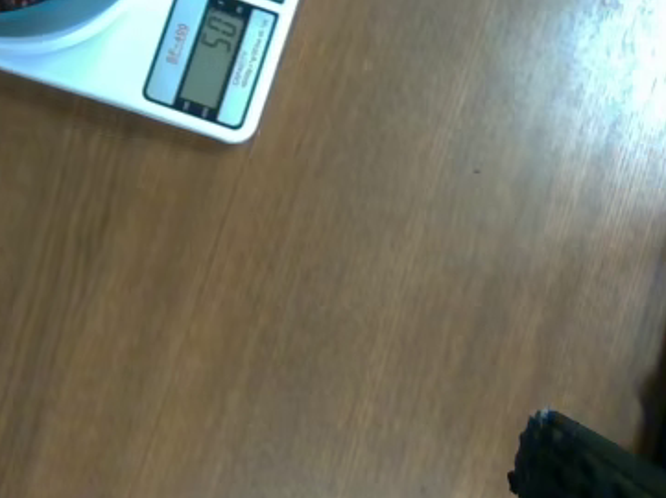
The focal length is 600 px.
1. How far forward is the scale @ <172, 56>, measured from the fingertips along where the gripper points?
10.1 inches
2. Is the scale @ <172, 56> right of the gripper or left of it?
left
